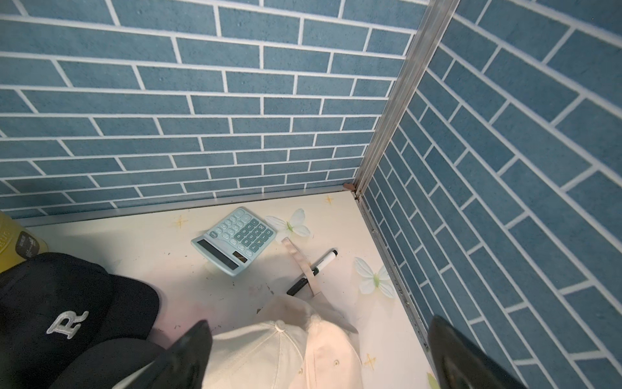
Query: Could you work out how far sideways the hand must move to line up with the cream strap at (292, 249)?
Result: left by 5.6 cm
Query: Could you work out how far sideways the hand must move to line up with the calculator?
Result: left by 18.3 cm
Query: What's the distance to the calculator from the camera position?
Result: 49.3 cm
